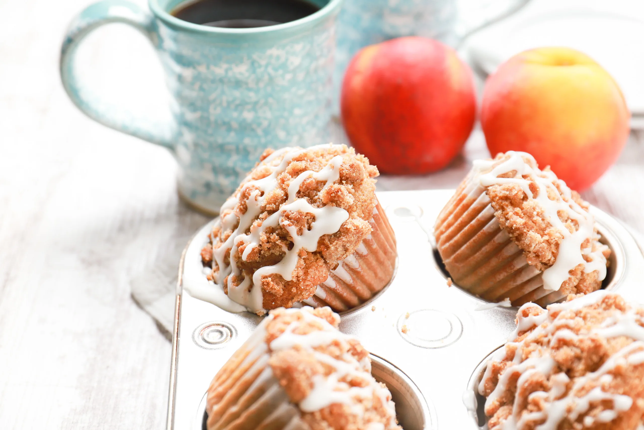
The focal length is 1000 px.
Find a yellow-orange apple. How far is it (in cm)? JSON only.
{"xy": [556, 113], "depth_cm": 48.2}
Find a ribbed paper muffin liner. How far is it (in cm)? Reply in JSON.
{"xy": [486, 251], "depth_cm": 40.1}
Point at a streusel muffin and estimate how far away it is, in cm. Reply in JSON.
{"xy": [304, 233], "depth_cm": 37.5}
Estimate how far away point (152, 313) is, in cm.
46.5
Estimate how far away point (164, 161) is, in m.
0.581
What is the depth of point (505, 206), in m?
0.390
